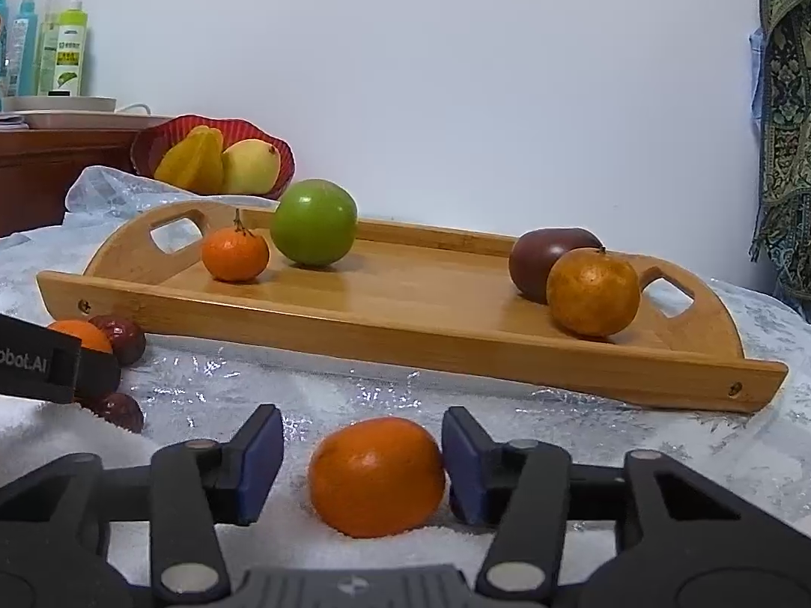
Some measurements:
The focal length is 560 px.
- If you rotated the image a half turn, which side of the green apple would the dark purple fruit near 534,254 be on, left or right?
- Left
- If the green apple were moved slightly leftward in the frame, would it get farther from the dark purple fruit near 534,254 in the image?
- Yes
